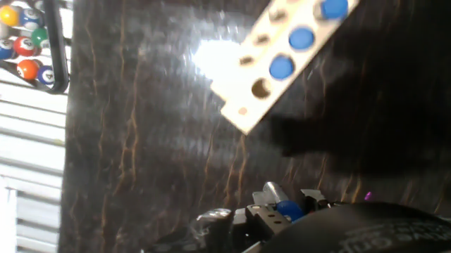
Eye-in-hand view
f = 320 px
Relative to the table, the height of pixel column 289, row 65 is 10.8 cm.
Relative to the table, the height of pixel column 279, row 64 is 11.0 cm.
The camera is 39.5 cm above the table.
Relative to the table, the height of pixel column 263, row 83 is 8.2 cm.
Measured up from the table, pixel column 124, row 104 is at 0.0 cm.
